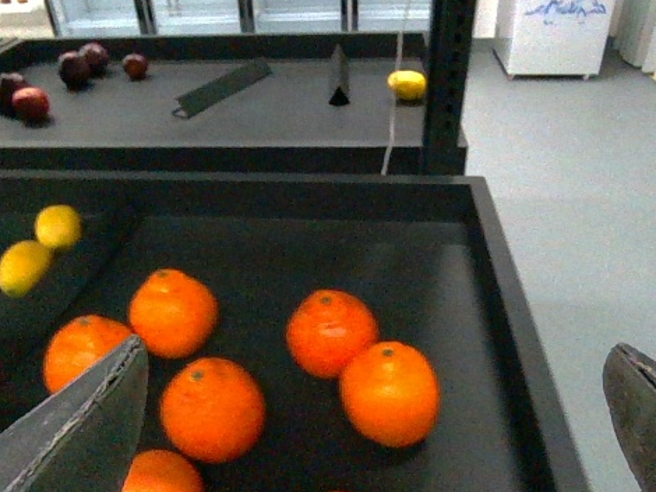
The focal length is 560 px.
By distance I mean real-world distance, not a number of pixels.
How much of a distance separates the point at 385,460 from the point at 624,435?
47.1 centimetres

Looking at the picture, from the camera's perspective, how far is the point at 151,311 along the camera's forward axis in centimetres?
61.8

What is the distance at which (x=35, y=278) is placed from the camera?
0.751m

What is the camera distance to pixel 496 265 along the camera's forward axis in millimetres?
697

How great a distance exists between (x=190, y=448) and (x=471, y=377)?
30.8 centimetres

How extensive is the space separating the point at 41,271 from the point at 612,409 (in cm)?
79.7

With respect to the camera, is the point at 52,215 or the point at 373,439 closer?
the point at 373,439

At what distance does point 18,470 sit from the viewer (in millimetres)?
68

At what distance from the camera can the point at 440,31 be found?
2.610 ft

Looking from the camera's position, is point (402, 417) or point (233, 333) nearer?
point (402, 417)

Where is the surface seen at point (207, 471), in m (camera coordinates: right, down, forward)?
(-0.114, 0.213, 0.526)

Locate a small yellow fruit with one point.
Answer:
(405, 87)

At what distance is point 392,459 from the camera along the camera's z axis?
53.3cm

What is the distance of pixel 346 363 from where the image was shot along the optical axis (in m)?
0.565

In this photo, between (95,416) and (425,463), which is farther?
(425,463)

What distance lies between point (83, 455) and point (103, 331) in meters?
0.533

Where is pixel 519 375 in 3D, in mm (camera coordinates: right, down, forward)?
(192, 130, 557)

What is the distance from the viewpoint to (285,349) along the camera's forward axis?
2.183 feet

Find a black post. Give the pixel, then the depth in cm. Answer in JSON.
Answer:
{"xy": [455, 32], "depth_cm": 79.5}
